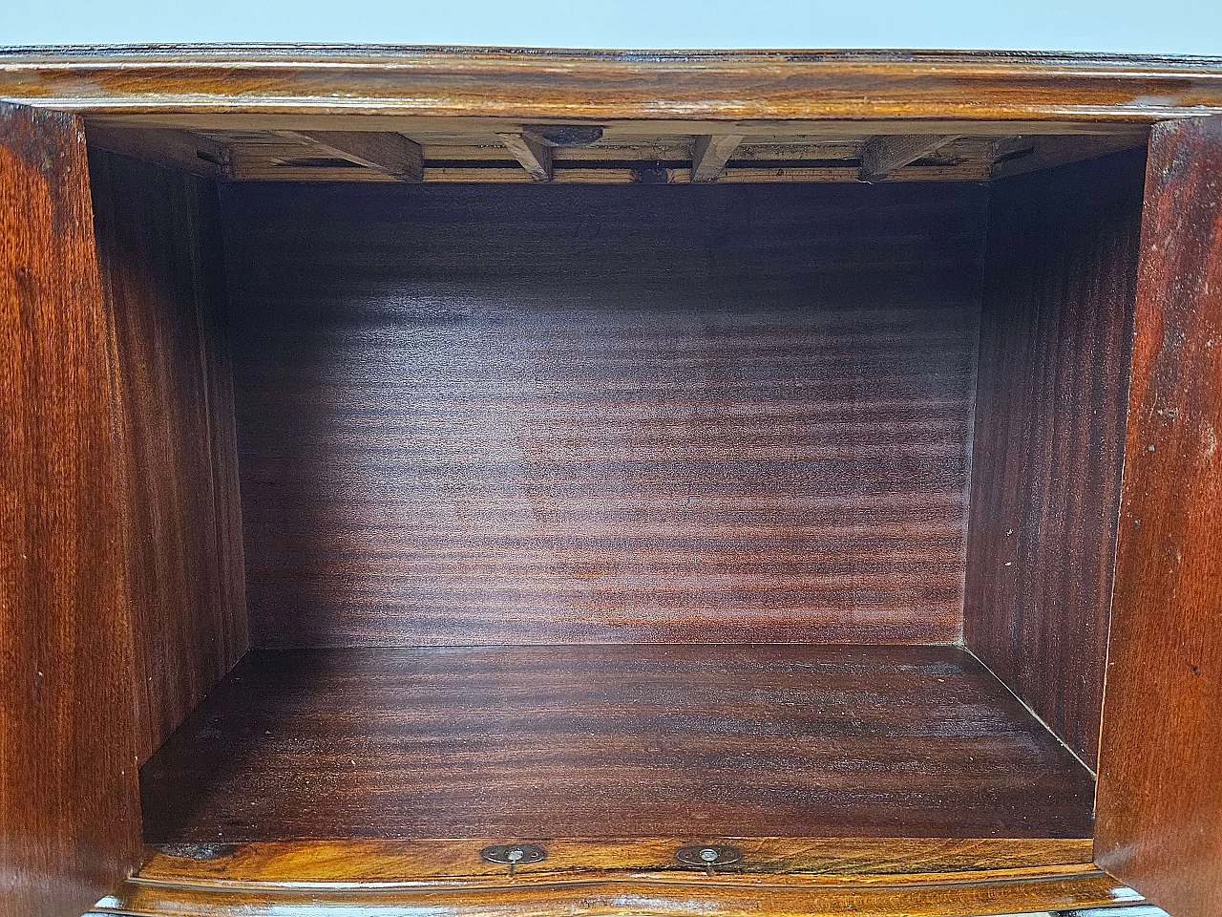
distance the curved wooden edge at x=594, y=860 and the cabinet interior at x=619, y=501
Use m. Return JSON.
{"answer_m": 0.44}

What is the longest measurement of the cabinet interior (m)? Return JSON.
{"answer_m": 0.85}

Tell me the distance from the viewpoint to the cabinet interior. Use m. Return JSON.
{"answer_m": 1.40}

